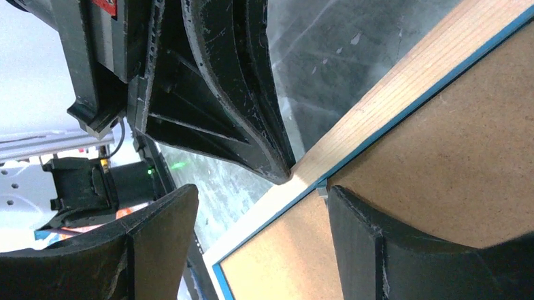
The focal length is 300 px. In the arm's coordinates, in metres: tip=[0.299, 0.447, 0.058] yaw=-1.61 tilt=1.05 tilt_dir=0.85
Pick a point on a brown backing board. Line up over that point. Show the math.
Brown backing board: pixel (279, 270)
Going straight down, the gripper lands at: (322, 173)
Error right in the image: about -0.030 m
Error up in the image: about -0.083 m
Image right, in the arm's axes = (cos(yaw), sin(yaw)) = (cos(-1.61), sin(-1.61)) = (-0.039, -0.999)
Image up, in the arm's axes = (-sin(yaw), cos(yaw)) = (0.999, -0.039)
Move = error right * image right + error up * image up = -0.030 * (-0.039, -0.999) + (-0.083) * (0.999, -0.039) = (-0.082, 0.033) m
New position = tip + move = (0.299, 0.447) + (-0.082, 0.033) = (0.217, 0.480) m
Distance to move = sqrt((-0.082)^2 + 0.033^2) = 0.088 m
Already lined up (within 0.02 m)? 0.088 >= 0.02, so no
